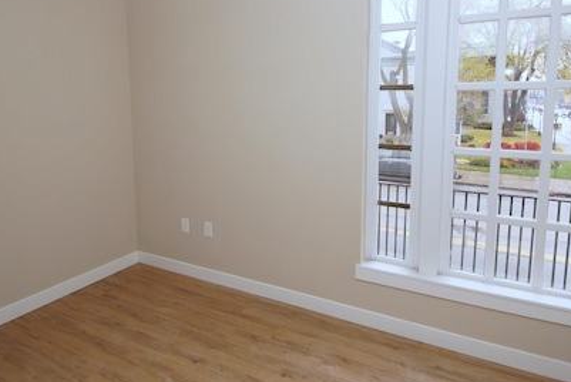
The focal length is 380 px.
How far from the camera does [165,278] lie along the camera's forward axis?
11.1 feet

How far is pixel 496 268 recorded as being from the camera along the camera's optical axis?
7.94ft

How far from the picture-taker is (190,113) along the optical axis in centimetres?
307

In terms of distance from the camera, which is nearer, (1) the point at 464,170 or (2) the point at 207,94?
(1) the point at 464,170

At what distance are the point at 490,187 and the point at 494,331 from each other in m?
0.83

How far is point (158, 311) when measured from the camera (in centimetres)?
287

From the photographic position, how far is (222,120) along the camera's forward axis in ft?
9.66

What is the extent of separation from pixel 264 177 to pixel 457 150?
133 cm

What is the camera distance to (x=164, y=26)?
3001mm

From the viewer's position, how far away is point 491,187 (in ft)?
7.59

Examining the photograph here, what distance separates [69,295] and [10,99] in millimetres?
1574

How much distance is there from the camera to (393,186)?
8.51 feet

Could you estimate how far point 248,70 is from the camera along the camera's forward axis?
2.75 metres

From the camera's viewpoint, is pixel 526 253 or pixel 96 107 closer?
pixel 526 253

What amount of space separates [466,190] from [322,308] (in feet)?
4.21

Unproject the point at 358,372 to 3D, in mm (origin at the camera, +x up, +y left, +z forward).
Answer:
(-997, -400, 2291)

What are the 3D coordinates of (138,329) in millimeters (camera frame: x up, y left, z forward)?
(-913, 992, 2639)

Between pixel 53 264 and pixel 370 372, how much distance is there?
2.42 meters

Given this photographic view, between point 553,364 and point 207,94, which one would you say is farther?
point 207,94

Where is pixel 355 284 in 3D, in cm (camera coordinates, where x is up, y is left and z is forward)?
(-62, -47, 272)

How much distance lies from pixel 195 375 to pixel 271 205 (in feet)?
3.94
